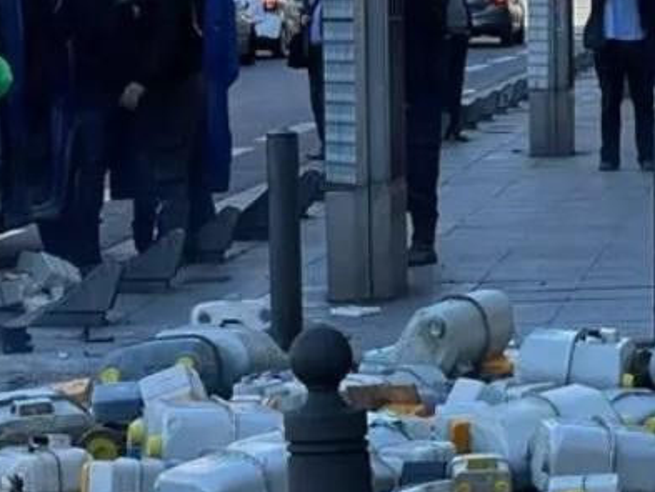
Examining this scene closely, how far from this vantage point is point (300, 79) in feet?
133

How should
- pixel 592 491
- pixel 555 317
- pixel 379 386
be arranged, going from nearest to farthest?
pixel 592 491 → pixel 379 386 → pixel 555 317

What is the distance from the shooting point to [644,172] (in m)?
21.5

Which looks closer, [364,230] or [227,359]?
[227,359]

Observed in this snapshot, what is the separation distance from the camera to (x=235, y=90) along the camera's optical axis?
36884 millimetres

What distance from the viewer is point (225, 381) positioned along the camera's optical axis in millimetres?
10674

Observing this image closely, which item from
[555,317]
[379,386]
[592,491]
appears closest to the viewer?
[592,491]

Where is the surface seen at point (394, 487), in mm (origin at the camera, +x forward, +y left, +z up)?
(8556, -192, -694)

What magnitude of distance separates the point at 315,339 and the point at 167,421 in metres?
3.78

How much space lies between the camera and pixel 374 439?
9.00 metres

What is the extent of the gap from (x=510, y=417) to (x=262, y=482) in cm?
100

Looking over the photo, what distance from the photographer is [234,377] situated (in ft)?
35.1

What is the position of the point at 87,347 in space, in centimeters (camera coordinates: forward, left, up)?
(1277, 102, -43)

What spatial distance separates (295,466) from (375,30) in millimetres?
8633

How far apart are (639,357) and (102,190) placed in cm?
655

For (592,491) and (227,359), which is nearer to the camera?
(592,491)

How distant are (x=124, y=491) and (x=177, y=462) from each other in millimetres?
518

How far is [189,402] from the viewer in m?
9.46

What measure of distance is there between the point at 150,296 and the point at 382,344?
2.47 m

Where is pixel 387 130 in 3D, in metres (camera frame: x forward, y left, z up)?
(14.13, -0.28, 0.55)

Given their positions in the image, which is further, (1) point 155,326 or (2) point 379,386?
(1) point 155,326

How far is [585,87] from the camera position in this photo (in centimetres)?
3638

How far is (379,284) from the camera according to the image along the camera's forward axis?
46.1ft
